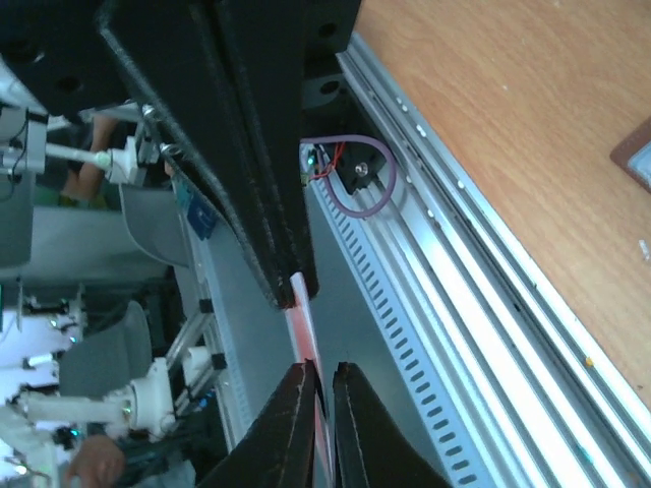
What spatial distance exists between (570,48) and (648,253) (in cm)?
14.7

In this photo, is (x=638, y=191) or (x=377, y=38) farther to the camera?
(x=377, y=38)

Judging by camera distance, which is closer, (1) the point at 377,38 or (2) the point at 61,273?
(1) the point at 377,38

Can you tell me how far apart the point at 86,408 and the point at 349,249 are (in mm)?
669

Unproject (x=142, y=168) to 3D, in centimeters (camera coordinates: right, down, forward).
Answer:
(-58.0, -23.5, 128.6)

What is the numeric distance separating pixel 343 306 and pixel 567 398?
0.24 metres

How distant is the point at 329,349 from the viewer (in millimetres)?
477

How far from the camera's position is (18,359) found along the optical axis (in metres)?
2.89

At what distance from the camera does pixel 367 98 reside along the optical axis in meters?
0.43

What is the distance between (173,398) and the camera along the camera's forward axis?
2.972 feet

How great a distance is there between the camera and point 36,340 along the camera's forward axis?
2.92 meters

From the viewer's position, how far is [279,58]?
94 mm

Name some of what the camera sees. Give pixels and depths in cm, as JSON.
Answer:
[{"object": "card", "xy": [302, 320], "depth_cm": 10.1}]

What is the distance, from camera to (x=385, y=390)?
0.40m

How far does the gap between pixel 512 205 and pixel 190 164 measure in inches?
10.06

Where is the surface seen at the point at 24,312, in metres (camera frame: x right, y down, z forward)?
(-2.127, 0.511, 2.826)

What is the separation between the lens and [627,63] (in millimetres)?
245

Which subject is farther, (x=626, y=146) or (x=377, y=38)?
(x=377, y=38)
